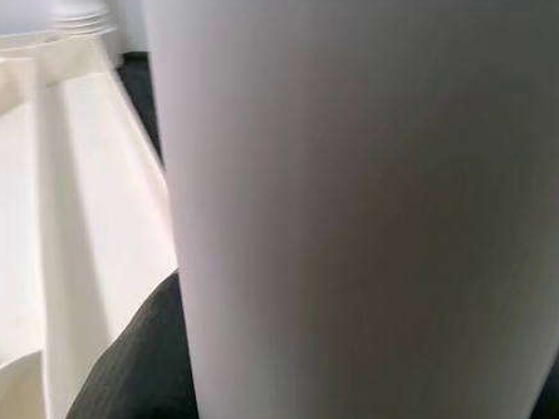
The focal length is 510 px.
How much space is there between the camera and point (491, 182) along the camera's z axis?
0.175ft

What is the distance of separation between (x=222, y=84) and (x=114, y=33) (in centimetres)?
51.1

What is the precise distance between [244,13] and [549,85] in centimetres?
3.1

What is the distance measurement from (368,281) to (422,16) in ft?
0.097

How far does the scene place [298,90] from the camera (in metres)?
0.053

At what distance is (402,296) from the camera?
0.060 metres

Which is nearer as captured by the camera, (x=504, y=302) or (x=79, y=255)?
(x=504, y=302)

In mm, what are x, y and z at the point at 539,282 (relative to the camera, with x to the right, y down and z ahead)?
(31, 9, 59)

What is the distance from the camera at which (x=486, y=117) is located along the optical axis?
0.167 ft

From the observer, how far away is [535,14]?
0.153 ft

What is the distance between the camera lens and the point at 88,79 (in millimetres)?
503

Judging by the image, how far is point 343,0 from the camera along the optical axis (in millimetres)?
49

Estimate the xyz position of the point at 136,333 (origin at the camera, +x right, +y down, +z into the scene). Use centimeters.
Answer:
(-1.9, 1.6, 6.5)

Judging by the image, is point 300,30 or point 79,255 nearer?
point 300,30

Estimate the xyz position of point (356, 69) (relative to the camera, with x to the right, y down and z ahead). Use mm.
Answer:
(8, -14, 51)

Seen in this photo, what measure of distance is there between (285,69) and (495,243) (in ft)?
0.099

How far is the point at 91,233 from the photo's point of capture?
274mm

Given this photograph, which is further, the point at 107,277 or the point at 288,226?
the point at 107,277

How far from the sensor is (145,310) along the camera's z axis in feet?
0.229
